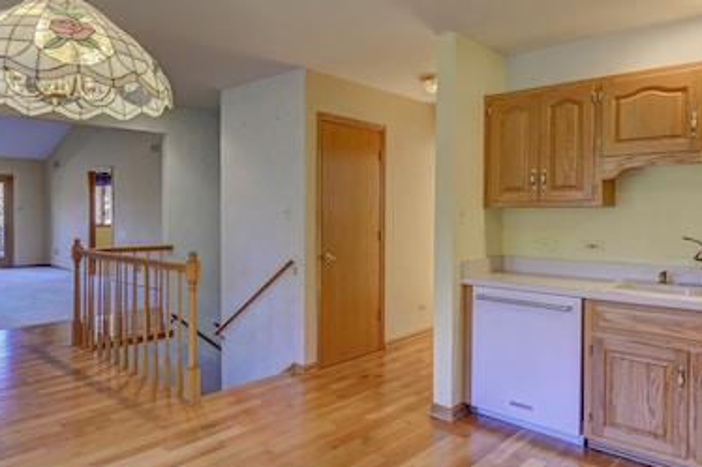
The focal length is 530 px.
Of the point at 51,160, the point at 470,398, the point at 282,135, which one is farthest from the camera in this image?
the point at 51,160

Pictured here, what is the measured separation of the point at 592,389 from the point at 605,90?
170 cm

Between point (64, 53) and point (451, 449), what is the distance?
2.74 m

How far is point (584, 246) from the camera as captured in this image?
3.73 metres

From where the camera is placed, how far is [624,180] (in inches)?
141

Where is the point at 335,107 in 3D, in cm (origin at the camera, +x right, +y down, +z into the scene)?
(-17, -107, 454)

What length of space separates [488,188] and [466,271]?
1.96 ft

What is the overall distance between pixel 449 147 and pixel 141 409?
2.60 metres

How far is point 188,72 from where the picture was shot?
14.0 feet

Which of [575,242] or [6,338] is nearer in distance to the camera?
[575,242]

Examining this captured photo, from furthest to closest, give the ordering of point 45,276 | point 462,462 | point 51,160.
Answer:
point 51,160, point 45,276, point 462,462

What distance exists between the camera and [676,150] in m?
3.12

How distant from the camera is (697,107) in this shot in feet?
10.0

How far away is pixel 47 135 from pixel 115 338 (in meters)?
7.61

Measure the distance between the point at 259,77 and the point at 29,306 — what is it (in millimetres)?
4706

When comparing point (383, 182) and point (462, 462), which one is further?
point (383, 182)

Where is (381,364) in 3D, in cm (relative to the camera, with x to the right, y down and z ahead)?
(23, 113, 462)

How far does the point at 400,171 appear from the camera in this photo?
17.6ft

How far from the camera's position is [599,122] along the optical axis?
333 centimetres

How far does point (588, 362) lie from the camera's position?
3130mm

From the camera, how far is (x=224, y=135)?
492 cm

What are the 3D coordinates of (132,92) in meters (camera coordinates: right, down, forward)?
(-0.83, -0.53, 1.89)
